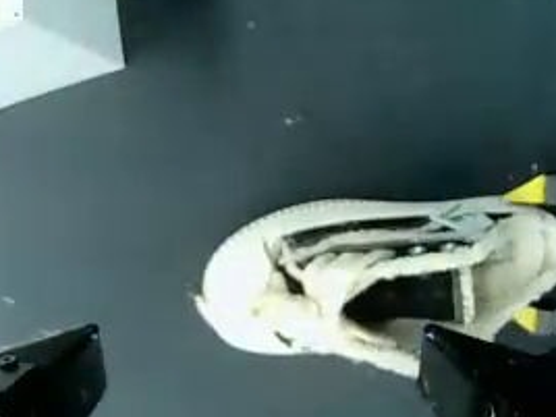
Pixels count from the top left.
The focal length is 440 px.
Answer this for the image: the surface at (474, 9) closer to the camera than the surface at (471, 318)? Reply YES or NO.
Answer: NO
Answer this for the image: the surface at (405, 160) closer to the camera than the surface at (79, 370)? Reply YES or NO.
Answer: NO
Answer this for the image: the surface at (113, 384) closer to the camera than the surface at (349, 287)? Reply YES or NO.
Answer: NO
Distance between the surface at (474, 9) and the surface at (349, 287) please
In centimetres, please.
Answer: ~23.7 cm
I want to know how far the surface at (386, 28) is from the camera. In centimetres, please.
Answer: ~30.0 cm
